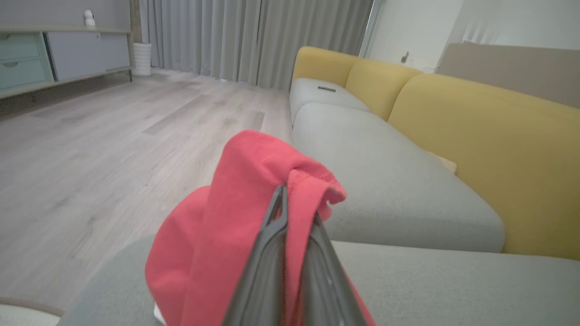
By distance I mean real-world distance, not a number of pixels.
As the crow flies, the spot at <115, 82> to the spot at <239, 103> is 1.3 m.
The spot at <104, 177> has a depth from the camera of 1.0 m.
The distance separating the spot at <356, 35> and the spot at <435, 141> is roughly 2.8 m.
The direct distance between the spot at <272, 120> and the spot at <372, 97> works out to 0.9 m.
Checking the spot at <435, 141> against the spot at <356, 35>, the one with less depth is the spot at <435, 141>.
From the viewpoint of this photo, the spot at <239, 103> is 2.4 m away.
